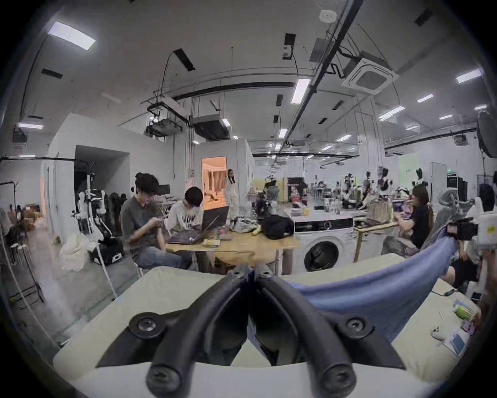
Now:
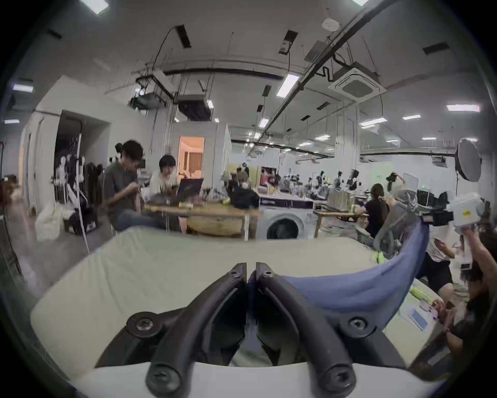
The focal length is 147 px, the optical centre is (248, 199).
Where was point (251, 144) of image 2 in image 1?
[274, 156]
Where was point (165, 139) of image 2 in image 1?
[187, 162]
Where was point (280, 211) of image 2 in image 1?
[317, 235]
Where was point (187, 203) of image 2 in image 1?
[213, 238]
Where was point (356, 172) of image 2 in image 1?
[384, 170]
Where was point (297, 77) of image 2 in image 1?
[308, 80]
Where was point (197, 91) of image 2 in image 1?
[211, 111]
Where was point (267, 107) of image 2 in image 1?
[282, 116]
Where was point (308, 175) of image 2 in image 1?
[335, 179]
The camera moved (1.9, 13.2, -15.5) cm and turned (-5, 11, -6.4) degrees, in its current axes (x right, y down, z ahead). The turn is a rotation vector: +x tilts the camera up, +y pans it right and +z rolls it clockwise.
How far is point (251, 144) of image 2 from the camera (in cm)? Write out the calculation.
Match in image 1: (274, 156)
Lens distortion: small
With the camera's turn undone = (274, 156) rotated by (5, -11, 6.4) degrees = (251, 144)
Shift in x = 251 − 251 = 0 px, too small to triangulate
Depth by eye ≈ 810.7 cm
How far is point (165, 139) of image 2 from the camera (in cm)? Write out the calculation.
Match in image 1: (187, 162)
Lens distortion: too large to triangulate
Depth by eye ≈ 503.6 cm
